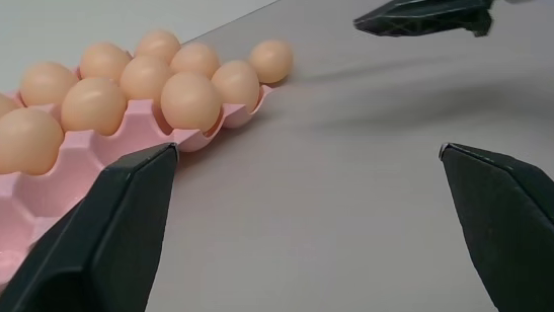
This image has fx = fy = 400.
Find the depth of the egg at column 94, row 105. A rough figure will do. Reply in plain English.
25 centimetres.
What's the actual width across the egg at column 94, row 105? A rough figure will do. Reply in plain English.
Best guess: 4 centimetres.
